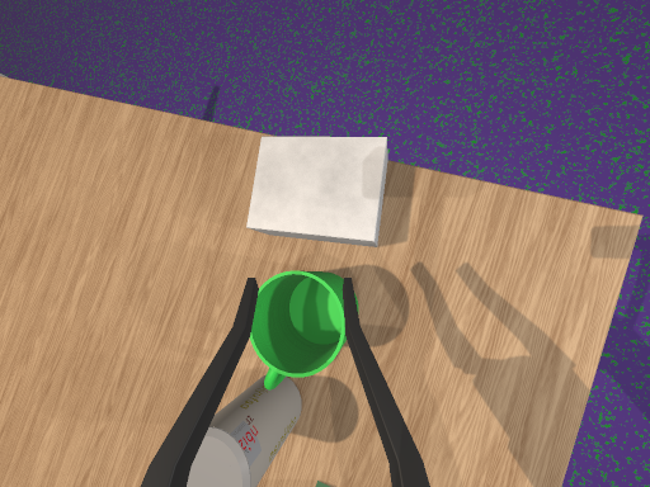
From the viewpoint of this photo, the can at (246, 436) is 20.3 cm away.
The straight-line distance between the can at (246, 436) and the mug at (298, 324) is 12.4 cm.
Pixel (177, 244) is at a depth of 37.3 cm.
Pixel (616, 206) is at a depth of 75.2 cm.
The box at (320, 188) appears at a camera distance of 26.4 cm.
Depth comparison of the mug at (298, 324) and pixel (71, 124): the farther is pixel (71, 124).
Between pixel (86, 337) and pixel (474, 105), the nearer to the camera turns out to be pixel (86, 337).
